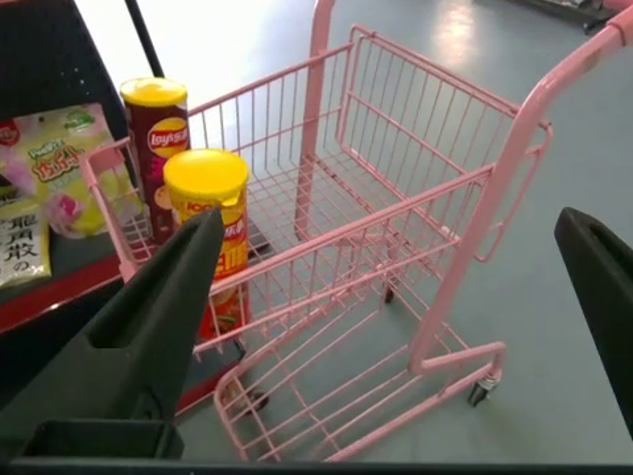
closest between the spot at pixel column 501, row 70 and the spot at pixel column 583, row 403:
The spot at pixel column 583, row 403.
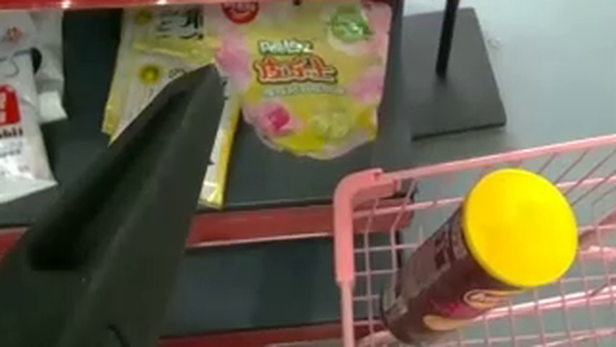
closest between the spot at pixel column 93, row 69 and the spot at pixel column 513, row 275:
The spot at pixel column 513, row 275.
